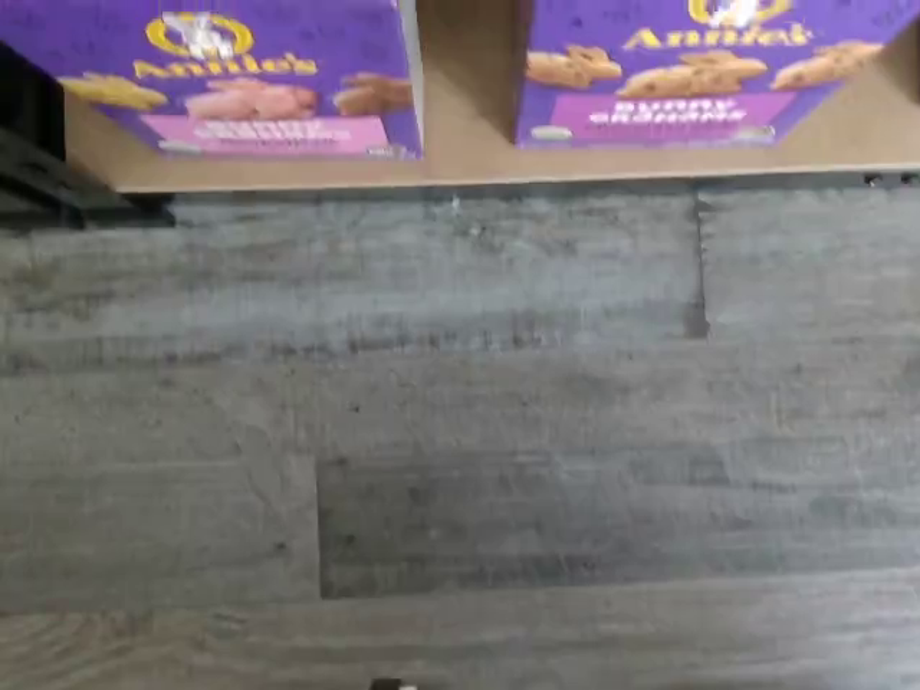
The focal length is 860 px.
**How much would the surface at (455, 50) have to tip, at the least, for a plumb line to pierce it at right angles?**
0 degrees

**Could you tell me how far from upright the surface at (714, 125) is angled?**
1 degree

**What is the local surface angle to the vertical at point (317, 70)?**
1 degree

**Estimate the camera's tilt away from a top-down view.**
5 degrees

